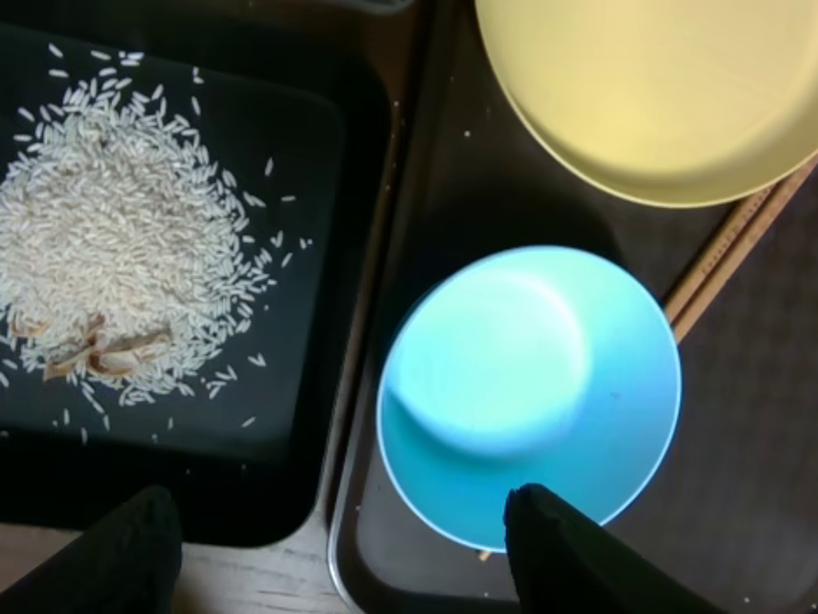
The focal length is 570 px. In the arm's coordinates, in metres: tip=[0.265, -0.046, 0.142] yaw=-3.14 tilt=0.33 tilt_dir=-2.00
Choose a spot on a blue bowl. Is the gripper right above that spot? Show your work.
Blue bowl: at (531, 393)
Where the gripper would land: (285, 339)
Gap right in the image ≈ 0.112 m
Gap up in the image ≈ -0.027 m
Image right, in the arm's axes = (cos(yaw), sin(yaw)) = (cos(-3.14), sin(-3.14)) = (-1.000, -0.002)
Image up, in the arm's axes = (-sin(yaw), cos(yaw)) = (0.002, -1.000)
Move = gap right × image right + gap up × image up = 0.112 × (-1.000, -0.002) + (-0.027) × (0.002, -1.000) = (-0.112, 0.027) m
Target = tip + move = (0.265, -0.046) + (-0.112, 0.027) = (0.153, -0.019) m
Distance to move = √((-0.112)² + 0.027²) = 0.115 m
Lined up (within 0.02 m)? 0.115 ≥ 0.02, so no
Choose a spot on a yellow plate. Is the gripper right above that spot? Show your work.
Yellow plate: at (681, 96)
Where the gripper would land: (285, 339)
Gap right in the image ≈ 0.171 m
Gap up in the image ≈ 0.107 m
Image right, in the arm's axes = (cos(yaw), sin(yaw)) = (cos(-3.14), sin(-3.14)) = (-1.000, -0.002)
Image up, in the arm's axes = (-sin(yaw), cos(yaw)) = (0.002, -1.000)
Move = gap right × image right + gap up × image up = 0.171 × (-1.000, -0.002) + 0.107 × (0.002, -1.000) = (-0.171, -0.107) m
Target = tip + move = (0.265, -0.046) + (-0.171, -0.107) = (0.094, -0.153) m
Distance to move = √((-0.171)² + (-0.107)²) = 0.202 m
Lined up (within 0.02 m)? 0.202 ≥ 0.02, so no
